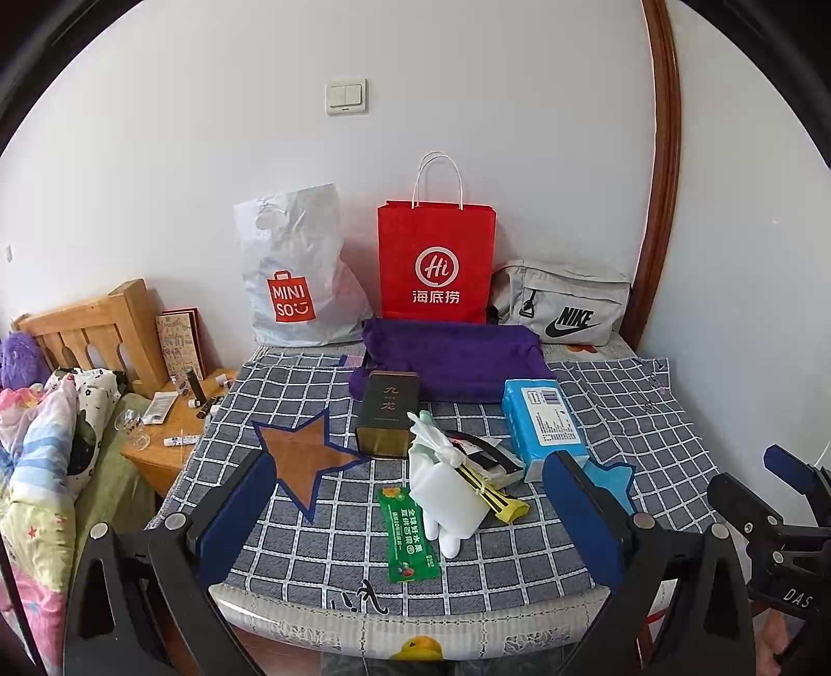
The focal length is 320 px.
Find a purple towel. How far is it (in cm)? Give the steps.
Pixel: (460, 362)
Edge pixels: (365, 359), (545, 364)
Span in pixels = √((545 - 365)² + (364 - 359)²) = 180 px
Physical span ≈ 34.2 cm
Depth = focal length · physical span / span in pixels = 320 · 34.2 / 180 = 60.8 cm
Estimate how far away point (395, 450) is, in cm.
42.2
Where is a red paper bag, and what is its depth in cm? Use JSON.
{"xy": [434, 247], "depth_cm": 59.1}
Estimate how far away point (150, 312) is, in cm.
71.7
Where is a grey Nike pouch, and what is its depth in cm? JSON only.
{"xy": [570, 303], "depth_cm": 63.5}
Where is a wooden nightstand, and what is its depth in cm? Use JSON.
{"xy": [160, 463], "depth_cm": 56.4}
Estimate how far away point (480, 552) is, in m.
0.317
